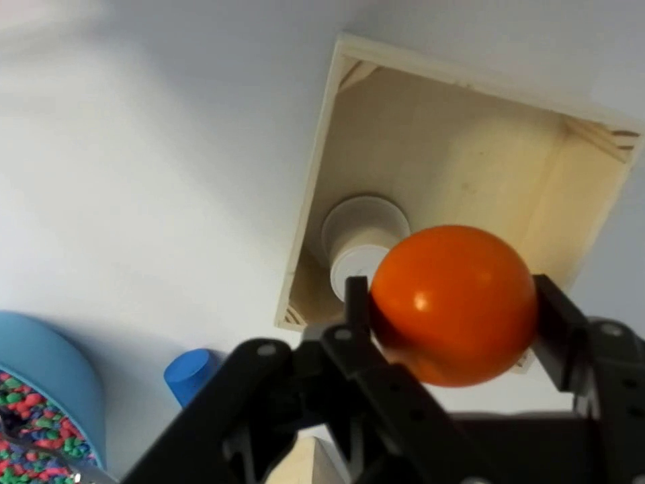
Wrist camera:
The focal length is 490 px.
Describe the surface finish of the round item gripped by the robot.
It is smooth and glossy, with a small bright highlight from reflected light.
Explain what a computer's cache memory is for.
Cache memory keeps frequently used data close to the processor so it can be accessed faster.
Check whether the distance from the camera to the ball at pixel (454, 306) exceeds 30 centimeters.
no
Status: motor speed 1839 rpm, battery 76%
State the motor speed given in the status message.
The motor speed is 1839 rpm.
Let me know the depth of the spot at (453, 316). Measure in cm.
13.1 centimeters.
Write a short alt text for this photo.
A black gripper holds a shiny orange ball above a white surface with an open wooden box on it.
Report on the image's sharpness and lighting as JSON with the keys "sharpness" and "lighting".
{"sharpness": "slightly soft", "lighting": "bright with soft shadows"}
